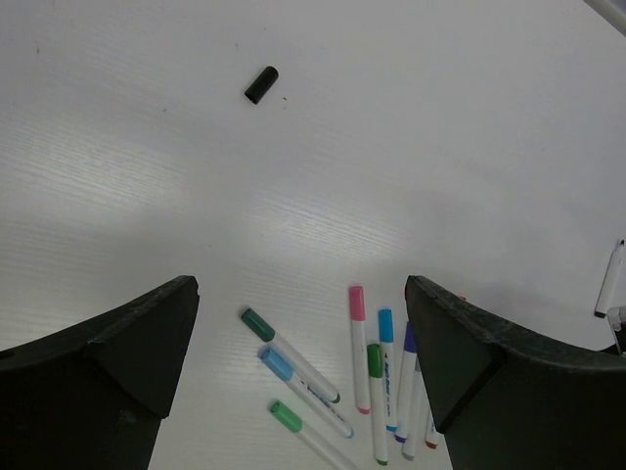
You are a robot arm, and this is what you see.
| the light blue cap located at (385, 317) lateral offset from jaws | right: 2.9 inches |
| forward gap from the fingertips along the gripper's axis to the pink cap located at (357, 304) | 3.7 inches |
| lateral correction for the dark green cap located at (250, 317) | left |
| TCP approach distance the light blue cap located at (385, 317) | 3.6 inches |
